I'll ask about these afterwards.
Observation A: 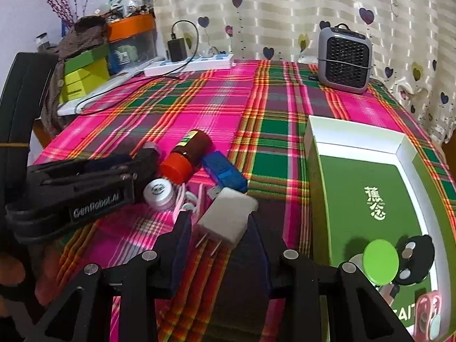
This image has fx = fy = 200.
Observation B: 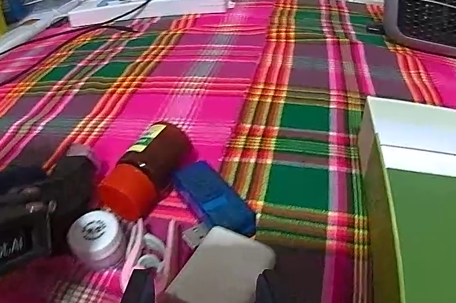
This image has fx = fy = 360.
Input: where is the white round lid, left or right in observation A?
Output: Left.
